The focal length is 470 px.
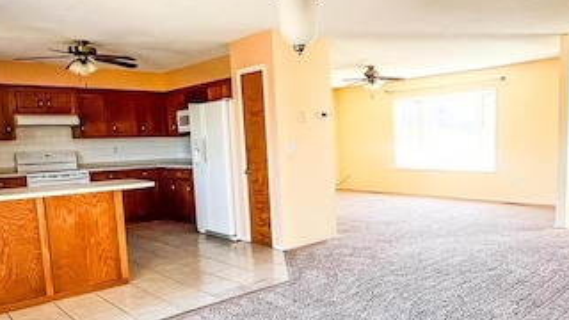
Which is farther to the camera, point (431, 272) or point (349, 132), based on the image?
point (349, 132)

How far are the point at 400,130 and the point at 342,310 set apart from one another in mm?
6627

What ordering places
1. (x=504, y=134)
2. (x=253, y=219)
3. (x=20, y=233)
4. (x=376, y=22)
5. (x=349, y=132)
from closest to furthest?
1. (x=20, y=233)
2. (x=376, y=22)
3. (x=253, y=219)
4. (x=504, y=134)
5. (x=349, y=132)

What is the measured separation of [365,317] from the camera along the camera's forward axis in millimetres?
3100

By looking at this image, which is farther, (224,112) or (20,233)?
(224,112)

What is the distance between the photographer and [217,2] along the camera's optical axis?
410 centimetres

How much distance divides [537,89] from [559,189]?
222cm

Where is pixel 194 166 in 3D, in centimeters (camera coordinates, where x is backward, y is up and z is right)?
(-649, -11, -113)

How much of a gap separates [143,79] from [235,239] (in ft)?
11.5

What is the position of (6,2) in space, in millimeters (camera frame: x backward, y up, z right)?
(-4151, 1193, -2102)

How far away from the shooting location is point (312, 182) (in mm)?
5354

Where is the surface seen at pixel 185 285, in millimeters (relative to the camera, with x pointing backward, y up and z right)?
(-4153, -1089, -817)

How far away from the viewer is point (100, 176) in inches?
284

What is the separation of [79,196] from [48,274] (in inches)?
25.7

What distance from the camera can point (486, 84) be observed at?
7.81 metres

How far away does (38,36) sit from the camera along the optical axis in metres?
5.43

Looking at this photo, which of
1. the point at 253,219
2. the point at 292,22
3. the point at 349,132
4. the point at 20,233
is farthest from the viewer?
the point at 349,132

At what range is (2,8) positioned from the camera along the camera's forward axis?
14.1 feet

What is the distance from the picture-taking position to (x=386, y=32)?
203 inches

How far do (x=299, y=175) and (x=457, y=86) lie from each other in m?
4.44

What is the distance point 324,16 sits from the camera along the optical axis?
14.8 ft

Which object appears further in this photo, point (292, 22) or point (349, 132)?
point (349, 132)

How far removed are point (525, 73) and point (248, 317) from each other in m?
6.23
